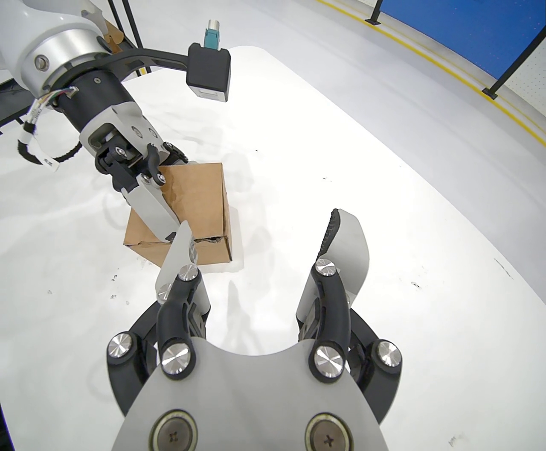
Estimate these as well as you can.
does the point at (312, 175) sit closer to the lens than the point at (103, 93) does
no
does the point at (289, 293) sit closer to the lens than the carton at pixel (199, 201) does
no
does the point at (407, 287) sit closer to the lens than the point at (259, 64) does
yes
